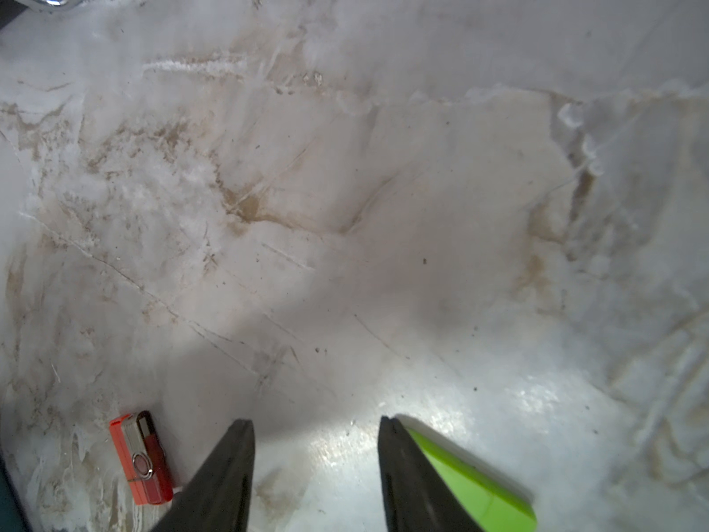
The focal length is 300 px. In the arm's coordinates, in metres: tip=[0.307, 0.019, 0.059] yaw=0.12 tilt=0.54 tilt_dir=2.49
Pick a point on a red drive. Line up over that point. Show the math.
Red drive: pixel (139, 449)
Spot straight below the gripper: (360, 371)
Gap right in the image ≈ -0.140 m
Gap up in the image ≈ -0.070 m
Image right, in the arm's axes = (cos(yaw), sin(yaw)) = (cos(0.12), sin(0.12)) = (0.993, 0.120)
Image up, in the arm's axes = (-sin(yaw), cos(yaw)) = (-0.120, 0.993)
Move = gap right × image right + gap up × image up = -0.140 × (0.993, 0.120) + (-0.070) × (-0.120, 0.993) = (-0.131, -0.086) m
Target = tip + move = (0.307, 0.019) + (-0.131, -0.086) = (0.176, -0.067) m
Length of the move = √((-0.131)² + (-0.086)²) = 0.157 m
Already lined up (within 0.02 m)? 0.157 ≥ 0.02, so no
